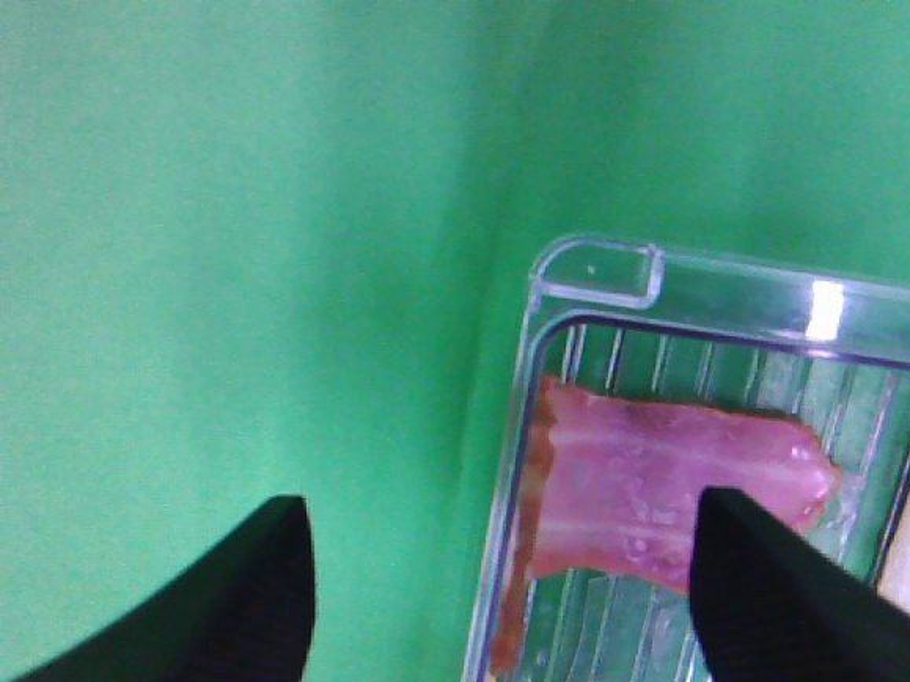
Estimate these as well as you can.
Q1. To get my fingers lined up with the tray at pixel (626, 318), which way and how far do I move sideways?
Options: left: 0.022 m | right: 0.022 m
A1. right: 0.022 m

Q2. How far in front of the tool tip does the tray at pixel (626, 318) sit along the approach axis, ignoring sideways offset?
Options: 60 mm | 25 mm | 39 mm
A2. 25 mm

